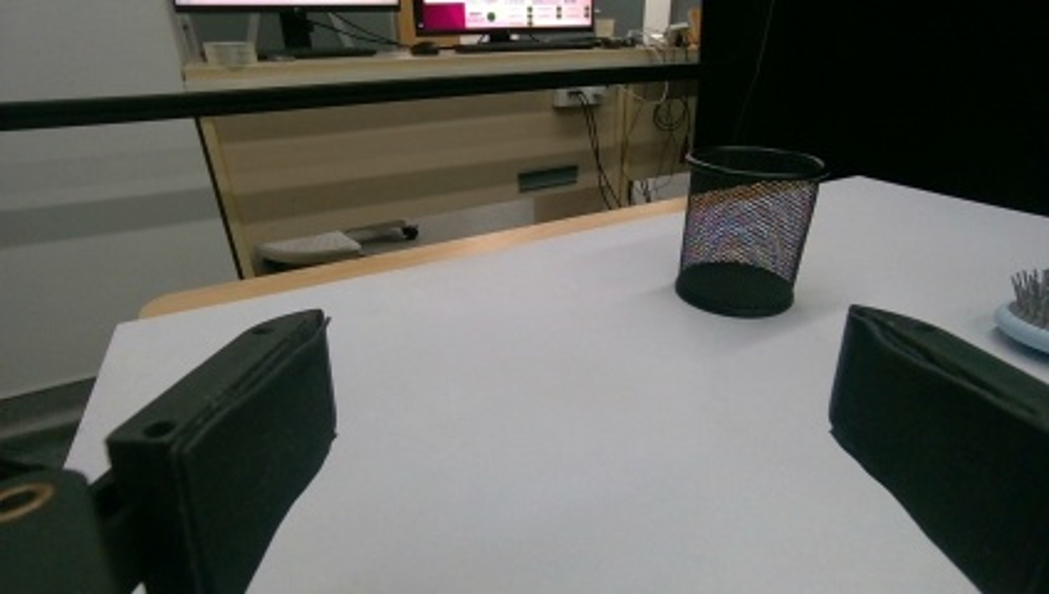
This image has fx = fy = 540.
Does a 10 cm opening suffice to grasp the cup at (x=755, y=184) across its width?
Yes
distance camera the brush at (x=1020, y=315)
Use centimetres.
32.8 cm
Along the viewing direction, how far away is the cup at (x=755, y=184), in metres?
0.319 m
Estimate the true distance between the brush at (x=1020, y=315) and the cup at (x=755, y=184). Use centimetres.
18.5 cm
